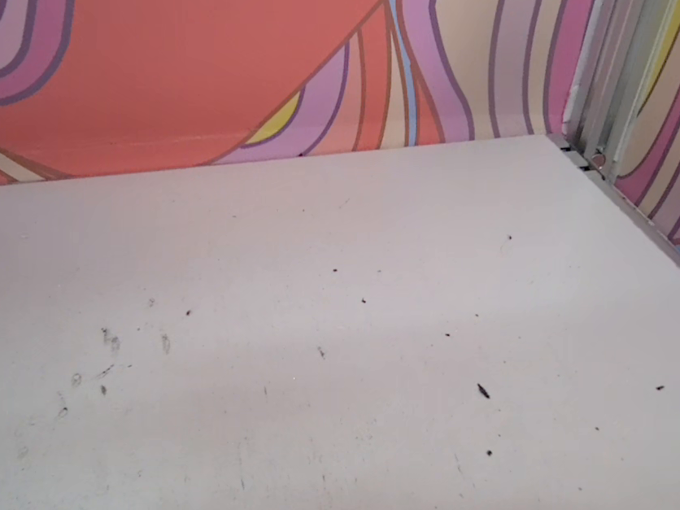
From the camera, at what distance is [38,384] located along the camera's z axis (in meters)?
0.23

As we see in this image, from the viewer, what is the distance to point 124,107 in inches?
15.66

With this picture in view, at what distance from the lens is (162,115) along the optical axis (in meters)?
0.41

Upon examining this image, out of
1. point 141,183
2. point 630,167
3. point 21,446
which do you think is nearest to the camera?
point 21,446

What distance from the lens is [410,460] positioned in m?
0.20

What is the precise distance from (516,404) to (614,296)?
95 mm

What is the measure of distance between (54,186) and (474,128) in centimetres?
31.3

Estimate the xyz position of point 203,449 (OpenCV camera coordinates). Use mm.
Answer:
(-54, 73, 208)

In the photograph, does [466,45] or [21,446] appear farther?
[466,45]

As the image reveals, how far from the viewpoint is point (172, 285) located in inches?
11.33

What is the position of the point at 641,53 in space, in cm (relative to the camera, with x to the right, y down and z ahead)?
(21.7, -13.3, 41.5)

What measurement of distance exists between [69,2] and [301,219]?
0.634ft

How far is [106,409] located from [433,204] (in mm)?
221

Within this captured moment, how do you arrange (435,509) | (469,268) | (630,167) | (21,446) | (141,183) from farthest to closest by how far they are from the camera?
(630,167), (141,183), (469,268), (21,446), (435,509)

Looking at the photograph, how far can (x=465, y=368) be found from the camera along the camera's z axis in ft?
0.79

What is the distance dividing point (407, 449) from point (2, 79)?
0.35m

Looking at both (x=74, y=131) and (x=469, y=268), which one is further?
(x=74, y=131)

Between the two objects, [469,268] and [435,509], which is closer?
[435,509]

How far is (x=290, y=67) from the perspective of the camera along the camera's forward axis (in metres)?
0.41

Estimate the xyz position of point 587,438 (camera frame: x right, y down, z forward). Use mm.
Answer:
(100, 70, 213)

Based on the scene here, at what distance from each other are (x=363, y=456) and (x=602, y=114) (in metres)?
0.35

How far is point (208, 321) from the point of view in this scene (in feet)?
0.87

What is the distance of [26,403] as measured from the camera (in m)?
0.23
